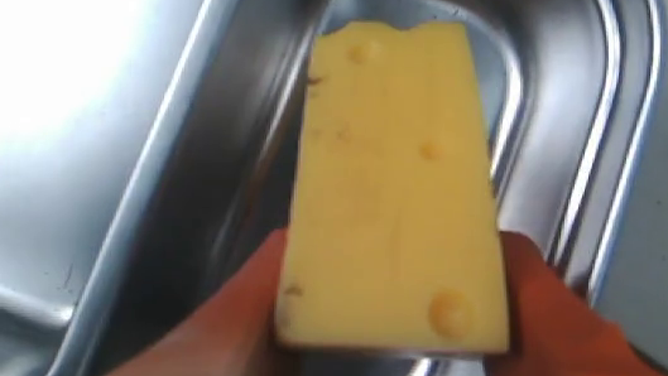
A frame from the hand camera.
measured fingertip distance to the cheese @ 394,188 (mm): 27
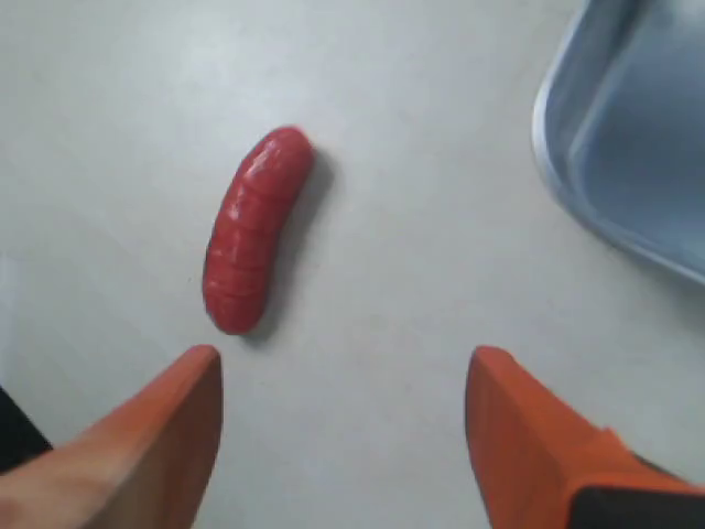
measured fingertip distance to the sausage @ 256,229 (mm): 124
